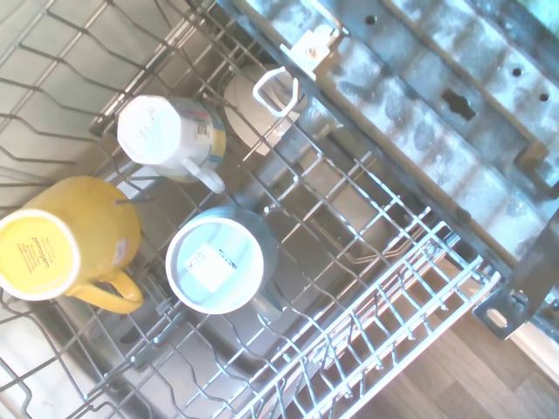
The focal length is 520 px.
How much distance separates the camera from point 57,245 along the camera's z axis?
0.43 metres

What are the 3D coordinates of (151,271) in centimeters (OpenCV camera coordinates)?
(-14.3, 6.3, 55.6)

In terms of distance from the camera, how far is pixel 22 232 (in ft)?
1.41

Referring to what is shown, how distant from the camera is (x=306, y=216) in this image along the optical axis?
524 millimetres

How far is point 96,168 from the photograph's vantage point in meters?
0.59

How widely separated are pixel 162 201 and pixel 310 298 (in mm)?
189

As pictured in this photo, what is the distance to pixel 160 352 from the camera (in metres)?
0.56

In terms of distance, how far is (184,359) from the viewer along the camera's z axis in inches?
22.02

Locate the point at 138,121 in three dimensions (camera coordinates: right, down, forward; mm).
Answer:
(-124, -76, 440)

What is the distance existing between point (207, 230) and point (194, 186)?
144 mm

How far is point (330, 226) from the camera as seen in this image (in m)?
0.53

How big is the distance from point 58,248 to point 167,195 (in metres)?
0.15

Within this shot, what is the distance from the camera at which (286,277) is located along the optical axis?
1.748 ft

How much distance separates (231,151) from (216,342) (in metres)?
0.21

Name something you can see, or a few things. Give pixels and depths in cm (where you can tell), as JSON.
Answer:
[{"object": "mustard-yellow mug cup", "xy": [65, 250], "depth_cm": 42.9}, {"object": "small white cup", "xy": [170, 136], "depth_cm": 43.8}, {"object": "grey-blue cup", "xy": [219, 261]}]
